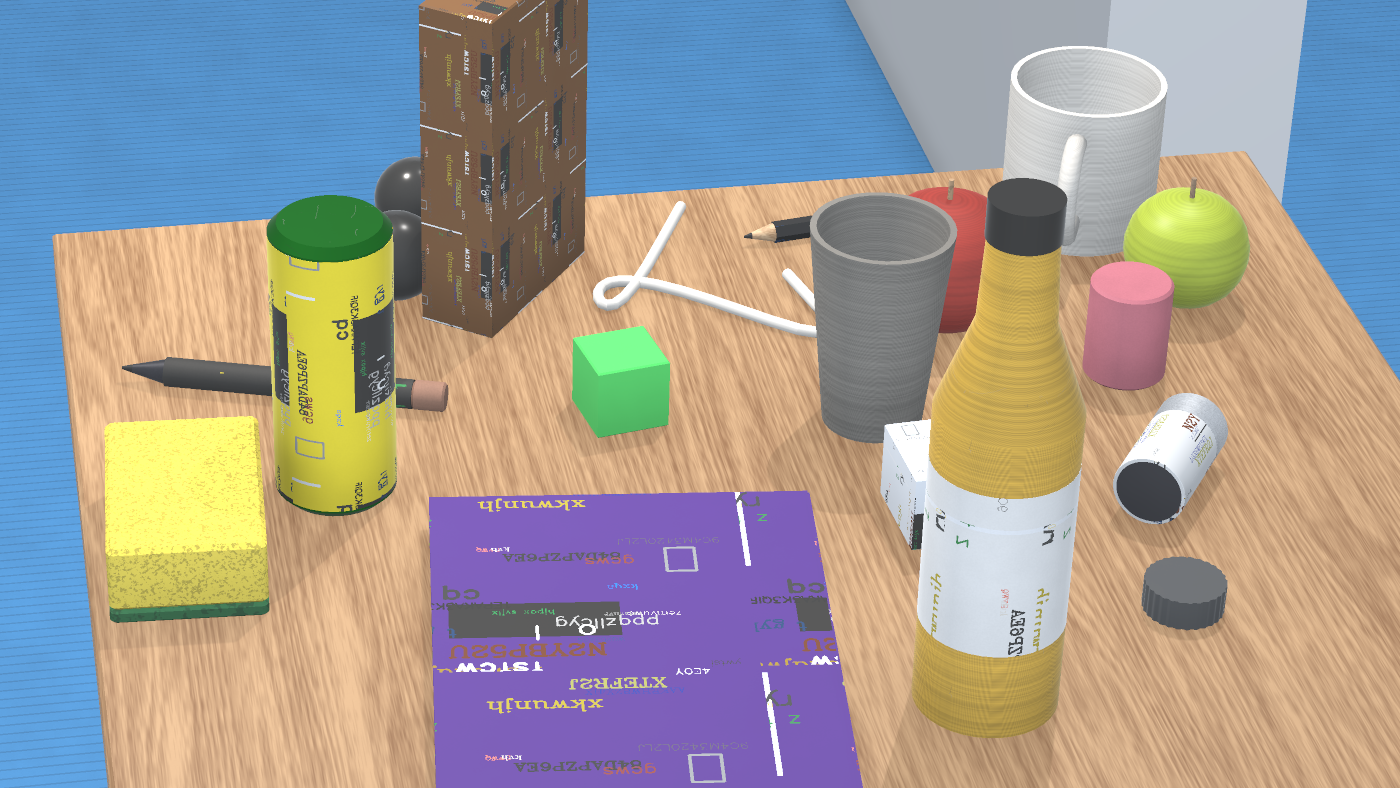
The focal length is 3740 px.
Between the battery @ column 1170, row 458 and the spot at pixel column 791, row 16, the lens is nearest to the battery @ column 1170, row 458.
Relative to the camera, the cylinder @ column 1128, row 325 sits at a depth of one hundred seventy-one centimetres.
The bottle @ column 1002, row 487 has a depth from the camera of one hundred forty-four centimetres.
